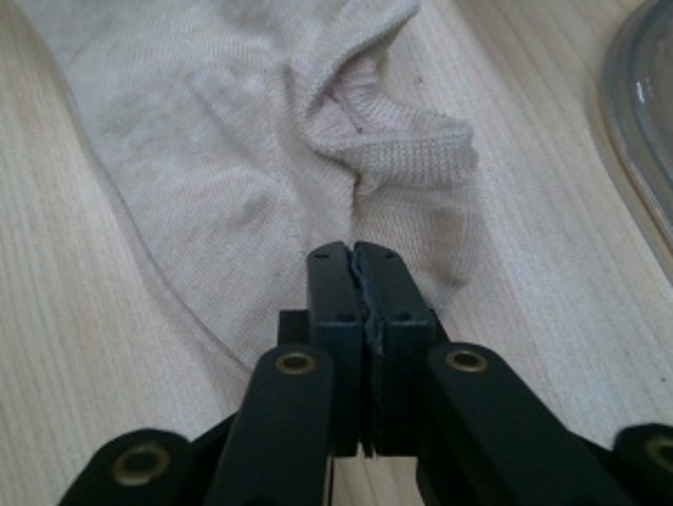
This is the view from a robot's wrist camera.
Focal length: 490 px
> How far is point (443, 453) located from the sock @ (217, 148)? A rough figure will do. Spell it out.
nine centimetres
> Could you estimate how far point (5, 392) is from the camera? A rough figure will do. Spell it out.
eleven centimetres
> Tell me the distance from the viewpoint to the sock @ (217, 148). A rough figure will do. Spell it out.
twelve centimetres
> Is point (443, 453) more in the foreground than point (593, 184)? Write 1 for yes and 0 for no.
1
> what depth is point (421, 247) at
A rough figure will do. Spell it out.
eleven centimetres
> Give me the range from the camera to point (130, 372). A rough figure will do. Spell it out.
twelve centimetres
